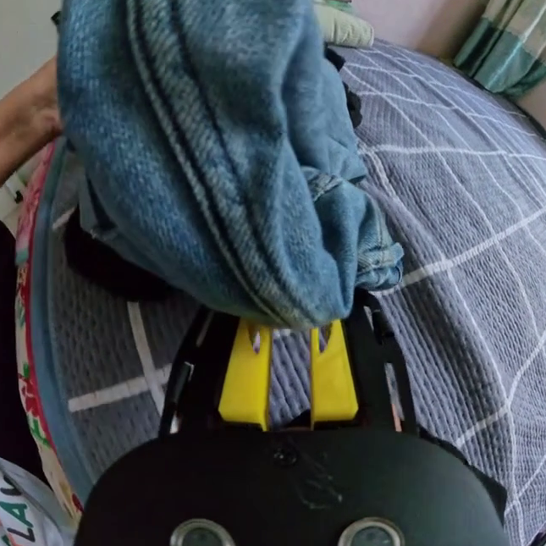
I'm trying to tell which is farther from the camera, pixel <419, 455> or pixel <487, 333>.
pixel <487, 333>
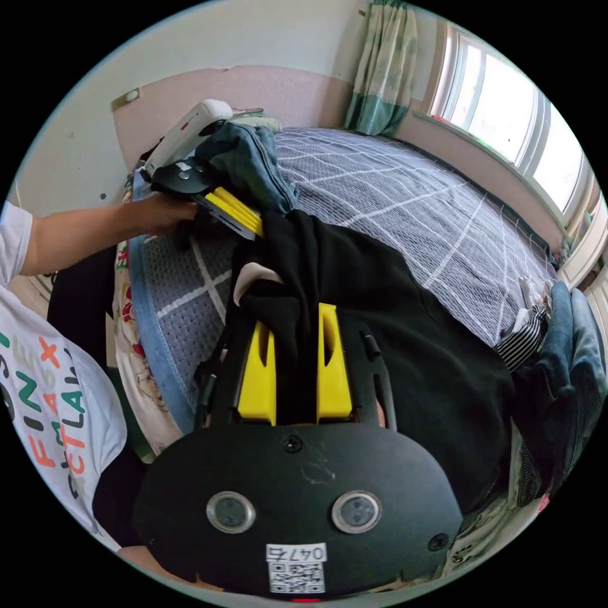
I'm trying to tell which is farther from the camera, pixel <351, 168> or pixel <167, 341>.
pixel <351, 168>
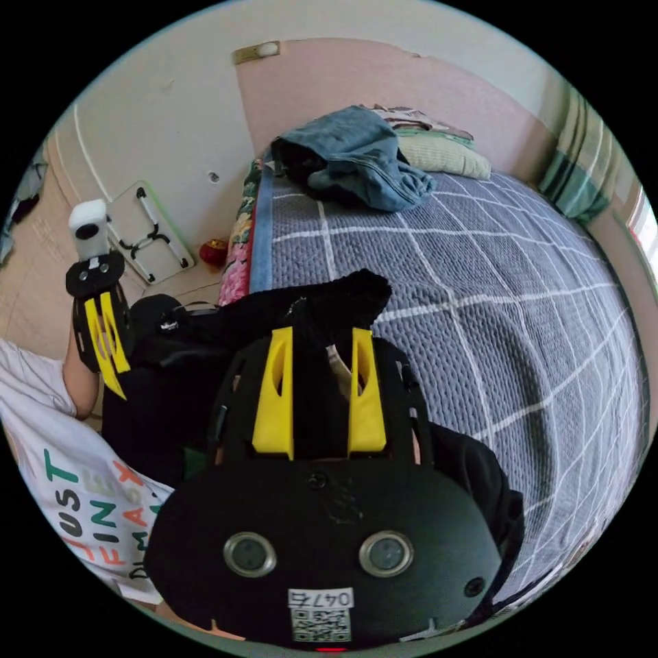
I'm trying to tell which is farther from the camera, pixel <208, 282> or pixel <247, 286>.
pixel <208, 282>
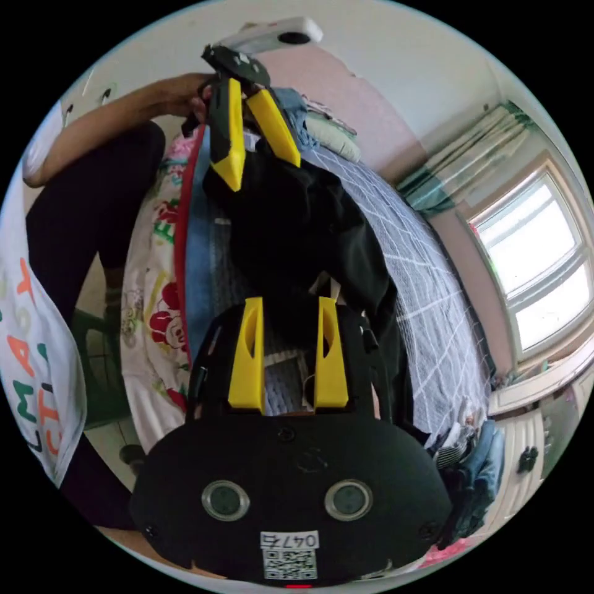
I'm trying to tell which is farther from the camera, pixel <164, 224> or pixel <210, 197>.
pixel <210, 197>
